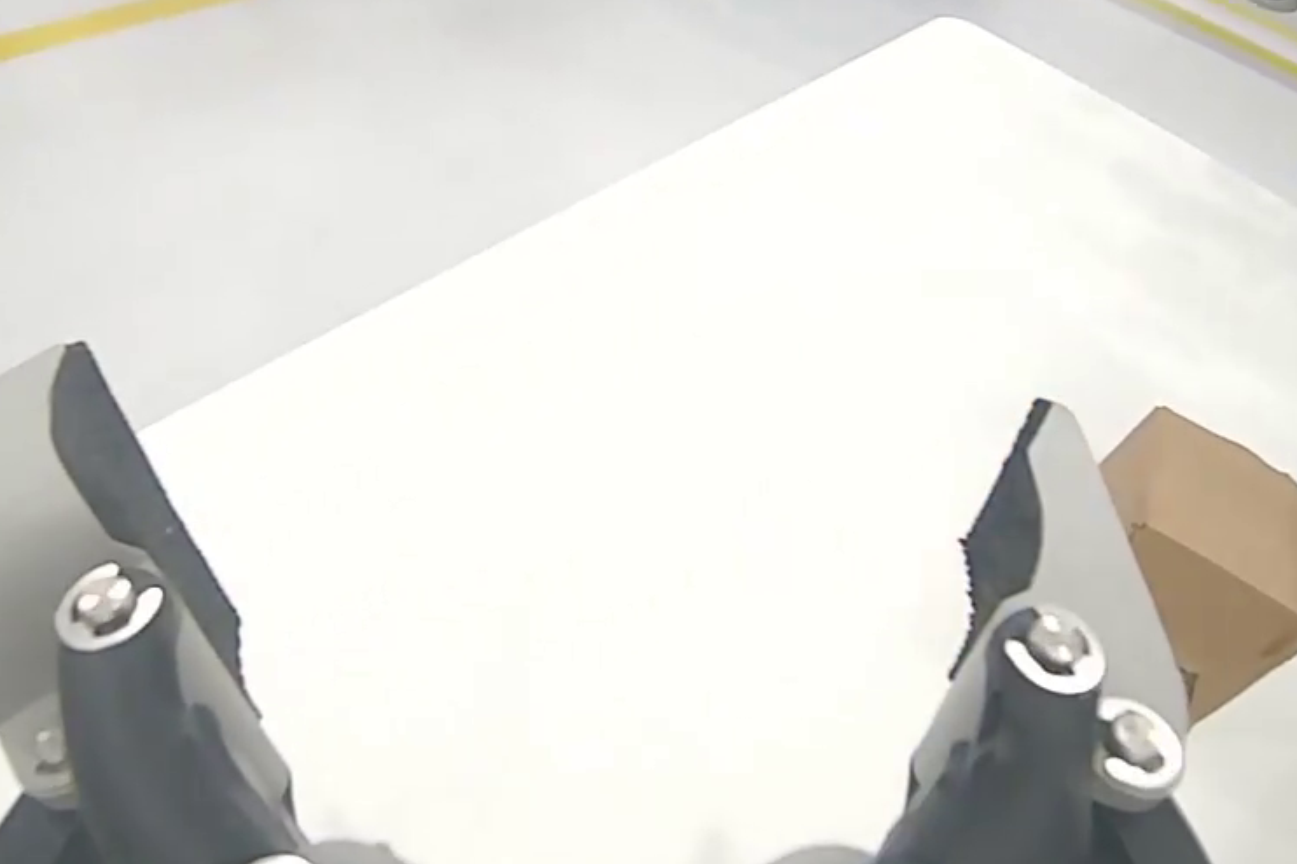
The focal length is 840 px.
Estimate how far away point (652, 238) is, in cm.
49.0
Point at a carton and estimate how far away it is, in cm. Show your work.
Pixel: (1226, 530)
Endpoints: (1194, 424), (1283, 664)
Span in the image = √((1283 - 1194)² + (664 - 424)²) = 256 px
Real span ≈ 9.7 cm
Distance from the camera = focal length × real span / span in the image = 840 × 9.7 / 256 = 31.8 cm
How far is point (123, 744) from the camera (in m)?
0.069
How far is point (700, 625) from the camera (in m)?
0.330
